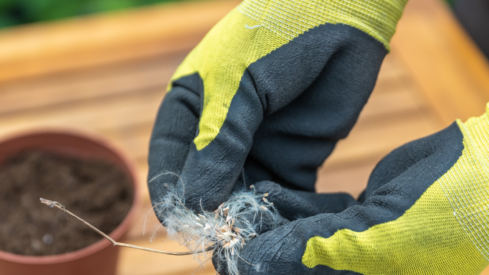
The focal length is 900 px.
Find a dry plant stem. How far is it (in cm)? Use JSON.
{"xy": [109, 239], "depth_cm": 49.1}
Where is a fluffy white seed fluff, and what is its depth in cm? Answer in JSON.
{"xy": [226, 235], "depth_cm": 45.7}
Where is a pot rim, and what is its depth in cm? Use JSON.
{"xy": [57, 256], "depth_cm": 53.8}
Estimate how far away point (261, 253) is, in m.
0.45
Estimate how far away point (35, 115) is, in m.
0.75
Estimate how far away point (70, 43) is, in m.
0.81
